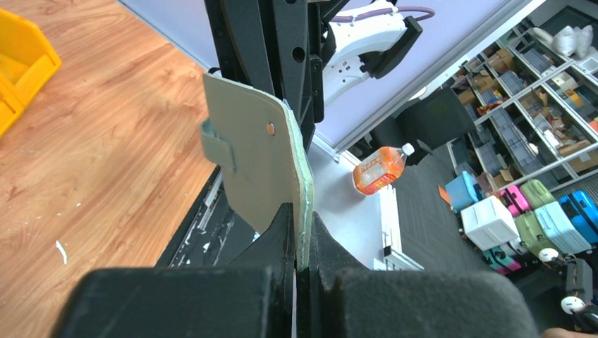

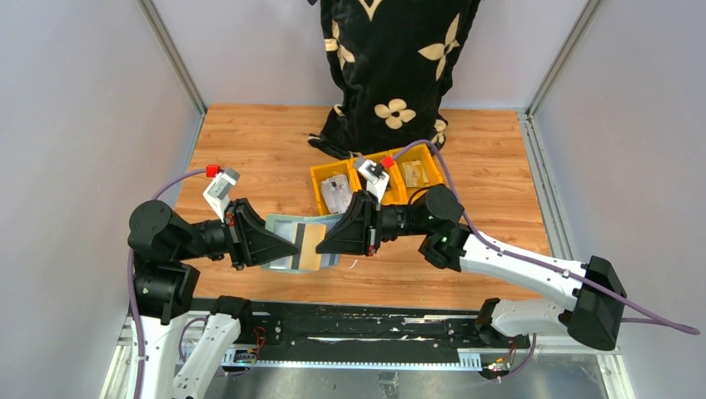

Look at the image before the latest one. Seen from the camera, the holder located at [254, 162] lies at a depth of 16.8 cm.
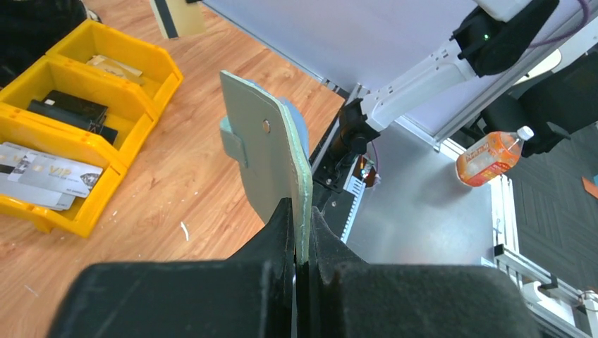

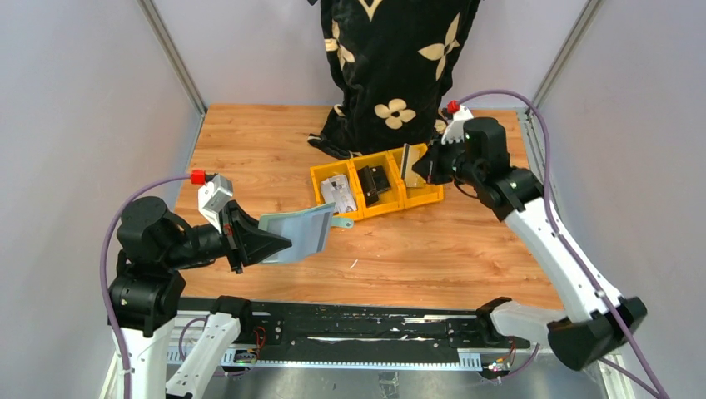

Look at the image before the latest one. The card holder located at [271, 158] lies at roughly 15.5 cm from the camera.
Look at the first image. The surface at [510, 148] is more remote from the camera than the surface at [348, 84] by 349.8 cm.
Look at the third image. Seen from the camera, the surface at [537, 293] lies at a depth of 70.4 cm.
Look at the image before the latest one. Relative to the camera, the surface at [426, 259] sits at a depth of 65.8 cm.
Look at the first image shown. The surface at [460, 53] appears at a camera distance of 73.8 cm.
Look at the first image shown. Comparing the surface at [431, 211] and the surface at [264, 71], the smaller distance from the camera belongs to the surface at [264, 71].
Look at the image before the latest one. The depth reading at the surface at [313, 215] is 12.6 cm.
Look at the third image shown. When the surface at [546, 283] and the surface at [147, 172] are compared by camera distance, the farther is the surface at [546, 283].
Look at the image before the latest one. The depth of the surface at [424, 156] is 85.5 cm.
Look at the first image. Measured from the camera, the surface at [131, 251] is 44.8 cm away.
